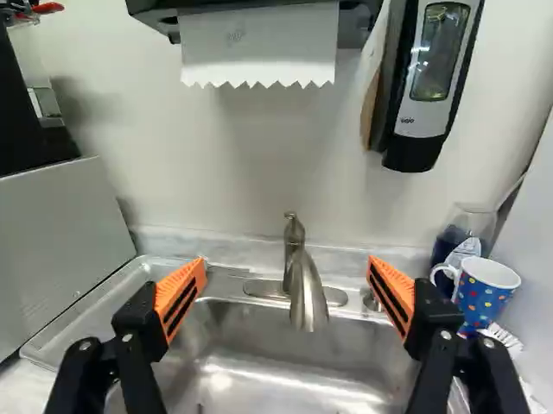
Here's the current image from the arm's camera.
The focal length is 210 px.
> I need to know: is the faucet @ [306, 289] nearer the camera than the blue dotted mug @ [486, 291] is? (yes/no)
Yes
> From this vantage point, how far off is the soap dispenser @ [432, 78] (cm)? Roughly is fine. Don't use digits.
Thirty centimetres
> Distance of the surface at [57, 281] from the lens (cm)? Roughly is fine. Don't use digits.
Forty-two centimetres
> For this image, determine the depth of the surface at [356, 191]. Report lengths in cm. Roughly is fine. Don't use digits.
Forty-nine centimetres
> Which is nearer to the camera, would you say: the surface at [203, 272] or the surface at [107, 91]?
The surface at [203, 272]
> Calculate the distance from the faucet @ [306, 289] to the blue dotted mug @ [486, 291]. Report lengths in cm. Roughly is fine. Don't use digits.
Thirty-four centimetres
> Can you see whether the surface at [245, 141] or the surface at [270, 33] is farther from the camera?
The surface at [245, 141]
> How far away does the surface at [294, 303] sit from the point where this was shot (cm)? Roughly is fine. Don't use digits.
Twenty-seven centimetres
